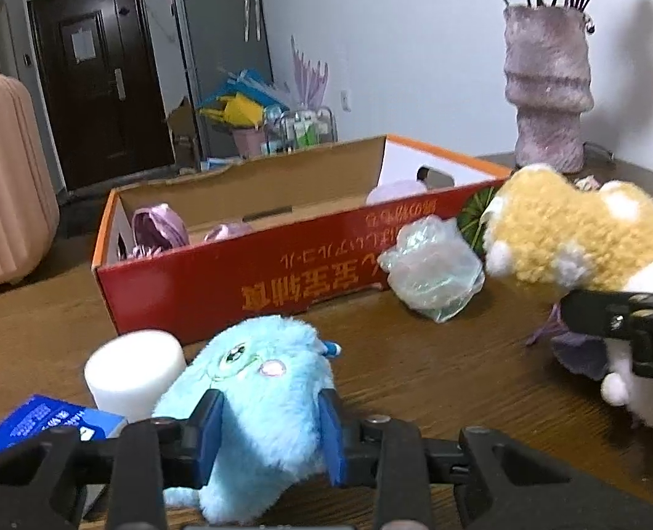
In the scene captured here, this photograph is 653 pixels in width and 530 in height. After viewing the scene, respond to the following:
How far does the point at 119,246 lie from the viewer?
0.368 meters

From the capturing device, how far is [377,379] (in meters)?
0.258

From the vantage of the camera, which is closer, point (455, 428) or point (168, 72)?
point (455, 428)

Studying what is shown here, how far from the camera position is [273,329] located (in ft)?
0.581

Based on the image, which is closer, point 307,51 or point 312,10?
point 312,10

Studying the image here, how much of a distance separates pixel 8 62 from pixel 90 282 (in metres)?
3.970

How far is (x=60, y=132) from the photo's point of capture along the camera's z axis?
156.92 inches

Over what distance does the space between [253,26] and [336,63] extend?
1.219 m

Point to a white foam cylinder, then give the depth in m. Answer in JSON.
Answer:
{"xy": [134, 377], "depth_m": 0.226}

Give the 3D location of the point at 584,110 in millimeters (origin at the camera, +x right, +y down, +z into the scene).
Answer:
(371, -220, 556)

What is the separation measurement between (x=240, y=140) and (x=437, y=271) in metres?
2.594

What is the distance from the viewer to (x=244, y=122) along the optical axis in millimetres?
2518

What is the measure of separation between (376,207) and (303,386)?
18.5cm

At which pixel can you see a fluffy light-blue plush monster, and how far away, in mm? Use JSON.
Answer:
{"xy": [256, 400], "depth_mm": 148}

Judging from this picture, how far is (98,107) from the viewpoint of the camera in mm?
4050

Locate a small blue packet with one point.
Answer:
[47,425]

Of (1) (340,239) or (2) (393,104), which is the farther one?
(2) (393,104)

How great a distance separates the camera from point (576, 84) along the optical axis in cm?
53.7

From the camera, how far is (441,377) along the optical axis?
0.255 meters

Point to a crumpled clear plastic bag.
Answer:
[435, 274]

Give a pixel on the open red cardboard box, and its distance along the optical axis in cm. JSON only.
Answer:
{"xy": [275, 277], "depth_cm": 30.7}

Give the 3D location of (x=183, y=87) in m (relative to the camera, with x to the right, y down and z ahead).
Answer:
(-1.412, -1.841, 4.311)
